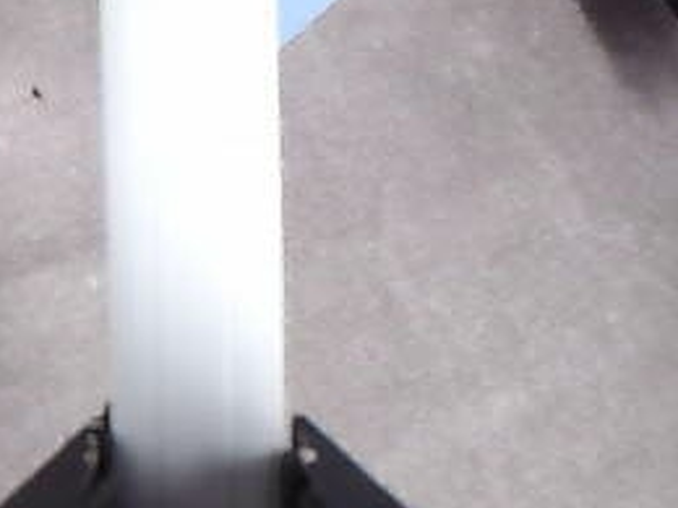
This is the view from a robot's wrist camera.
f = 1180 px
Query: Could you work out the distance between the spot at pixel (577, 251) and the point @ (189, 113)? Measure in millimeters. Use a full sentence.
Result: A straight line from the spot at pixel (577, 251) to the point @ (189, 113) would be 292 mm long.
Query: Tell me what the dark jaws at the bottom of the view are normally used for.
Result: They are used to grasp and hold objects.
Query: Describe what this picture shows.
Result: A long, smooth white object is held between two dark gripper jaws above a mottled grey-brown surface, with a bit of light blue at the top.
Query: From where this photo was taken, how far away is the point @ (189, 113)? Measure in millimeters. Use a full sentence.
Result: The depth at the point @ (189, 113) is 114 mm.
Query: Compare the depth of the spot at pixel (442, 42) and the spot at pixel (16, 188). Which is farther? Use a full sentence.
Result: Of the spot at pixel (442, 42) and the spot at pixel (16, 188), the more distant from the viewpoint is the spot at pixel (442, 42).
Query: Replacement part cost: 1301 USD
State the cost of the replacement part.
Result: 1301 USD
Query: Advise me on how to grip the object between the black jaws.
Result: Grip it gently but firmly by its sides.
